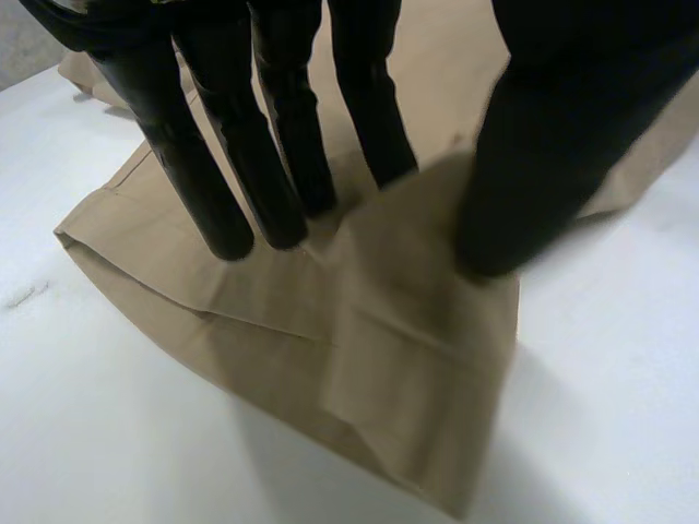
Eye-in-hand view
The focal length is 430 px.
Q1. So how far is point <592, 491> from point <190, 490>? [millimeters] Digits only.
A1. 137

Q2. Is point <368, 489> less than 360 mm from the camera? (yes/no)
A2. yes

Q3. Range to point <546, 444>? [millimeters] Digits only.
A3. 147

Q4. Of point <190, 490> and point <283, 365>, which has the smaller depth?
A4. point <190, 490>

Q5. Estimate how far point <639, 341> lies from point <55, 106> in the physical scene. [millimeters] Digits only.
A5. 574

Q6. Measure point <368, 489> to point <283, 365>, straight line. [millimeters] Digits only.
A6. 58

